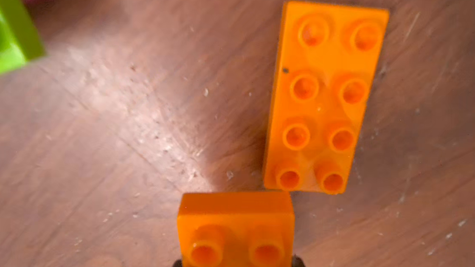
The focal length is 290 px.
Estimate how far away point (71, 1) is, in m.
0.091
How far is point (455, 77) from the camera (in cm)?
10.3
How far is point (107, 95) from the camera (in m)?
0.103
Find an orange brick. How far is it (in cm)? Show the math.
Pixel: (330, 44)
Endpoints: (311, 191), (337, 5)
Size in pixels = √((337 − 311)² + (191 − 5)²) = 188 px
Real size ≈ 6.1 cm
Distance from the camera = focal length × real size / size in pixels = 290 × 6.1 / 188 = 9.4 cm
